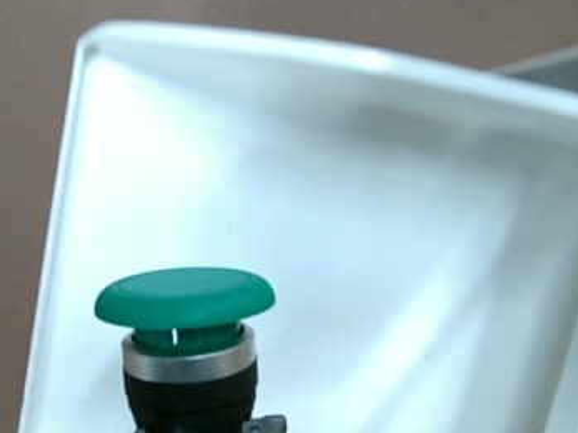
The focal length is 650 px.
In this image, the depth of pixel (185, 270) is roughly 14.9 cm.
Seen from the camera, pixel (455, 318) lies at a depth of 23.5 cm.
The 3D distance between pixel (102, 82) and the button @ (185, 347) comes to 10.8 cm.
